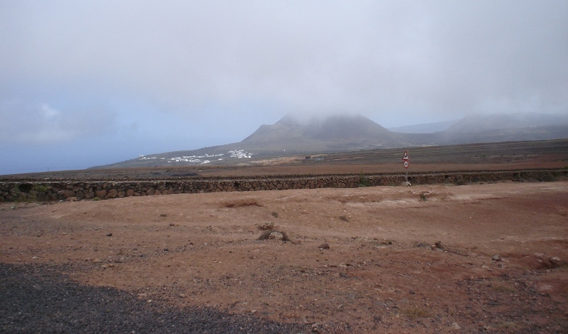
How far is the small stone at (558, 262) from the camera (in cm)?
738.7
